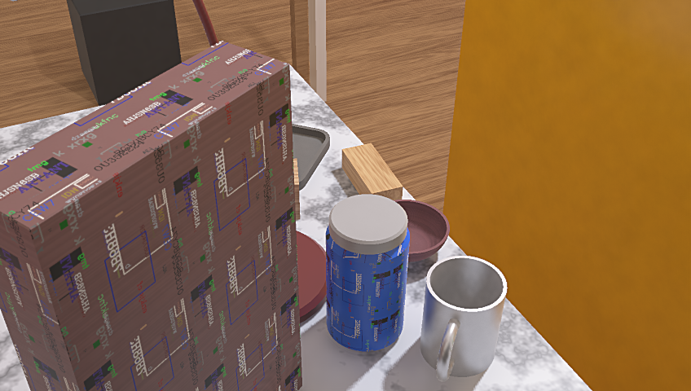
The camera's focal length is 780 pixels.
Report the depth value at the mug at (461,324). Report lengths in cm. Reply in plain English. 65.5 cm, roughly.
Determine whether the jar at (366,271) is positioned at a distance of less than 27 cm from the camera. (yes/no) No
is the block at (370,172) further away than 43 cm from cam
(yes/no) Yes
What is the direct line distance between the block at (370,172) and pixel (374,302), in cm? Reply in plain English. It's about 25.2 cm.
